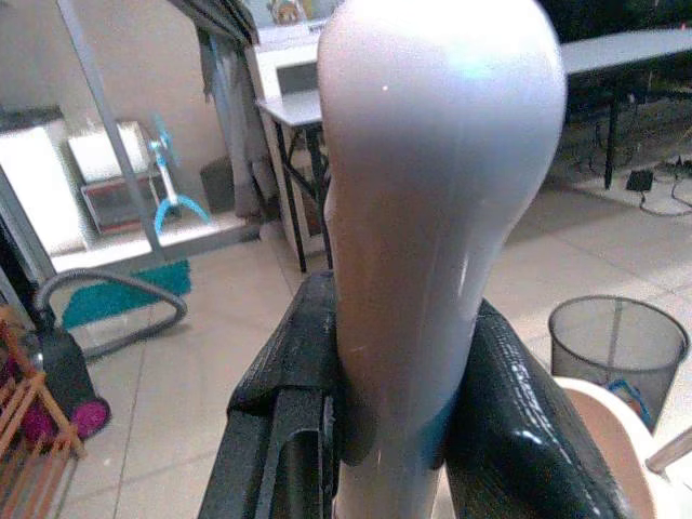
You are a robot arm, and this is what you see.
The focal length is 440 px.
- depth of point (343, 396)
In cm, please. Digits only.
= 6.7
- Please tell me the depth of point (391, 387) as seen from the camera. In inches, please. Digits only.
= 2.4
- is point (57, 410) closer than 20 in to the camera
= no
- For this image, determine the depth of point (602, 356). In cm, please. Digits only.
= 96.1
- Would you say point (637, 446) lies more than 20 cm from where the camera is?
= yes
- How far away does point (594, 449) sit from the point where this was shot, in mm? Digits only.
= 56
